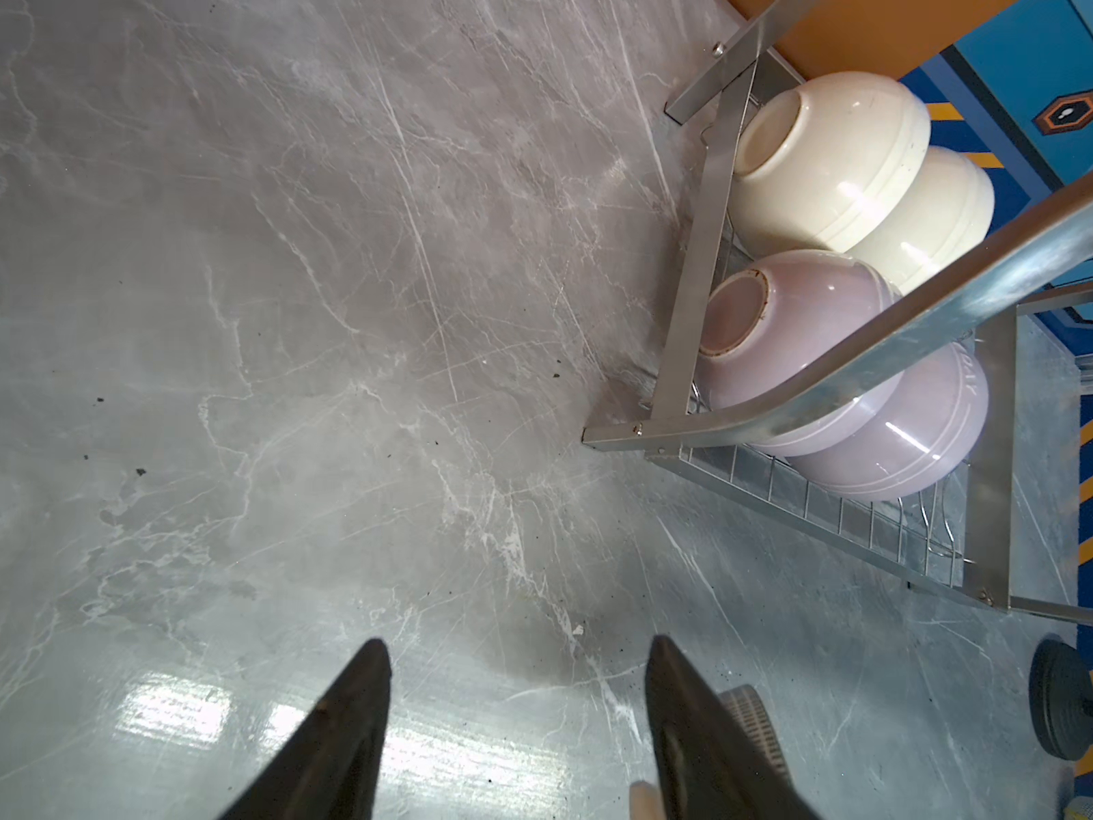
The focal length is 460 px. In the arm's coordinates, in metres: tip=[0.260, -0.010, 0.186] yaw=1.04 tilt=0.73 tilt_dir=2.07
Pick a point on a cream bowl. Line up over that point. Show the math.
Cream bowl: at (938, 220)
Where the gripper would land: (390, 547)
Offset right in the image ≈ 0.290 m
Offset up in the image ≈ 0.175 m
Image right, in the arm's axes = (cos(yaw), sin(yaw)) = (cos(1.04), sin(1.04)) = (0.506, 0.862)
Image up, in the arm's axes = (-sin(yaw), cos(yaw)) = (-0.862, 0.506)
Move = offset right × image right + offset up × image up = 0.290 × (0.506, 0.862) + 0.175 × (-0.862, 0.506) = (-0.004, 0.339) m
Target = tip + move = (0.260, -0.010) + (-0.004, 0.339) = (0.256, 0.329) m
Distance to move = √((-0.004)² + 0.339²) = 0.339 m
Already lined up (within 0.02 m)? 0.339 ≥ 0.02, so no
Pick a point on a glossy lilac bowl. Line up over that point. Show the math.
Glossy lilac bowl: at (920, 436)
Where the gripper would land: (390, 547)
Offset right in the image ≈ 0.254 m
Offset up in the image ≈ 0.054 m
Image right, in the arm's axes = (cos(yaw), sin(yaw)) = (cos(1.04), sin(1.04)) = (0.506, 0.862)
Image up, in the arm's axes = (-sin(yaw), cos(yaw)) = (-0.862, 0.506)
Move = offset right × image right + offset up × image up = 0.254 × (0.506, 0.862) + 0.054 × (-0.862, 0.506) = (0.082, 0.246) m
Target = tip + move = (0.260, -0.010) + (0.082, 0.246) = (0.342, 0.236) m
Distance to move = √(0.082² + 0.246²) = 0.259 m
Already lined up (within 0.02 m)? 0.259 ≥ 0.02, so no
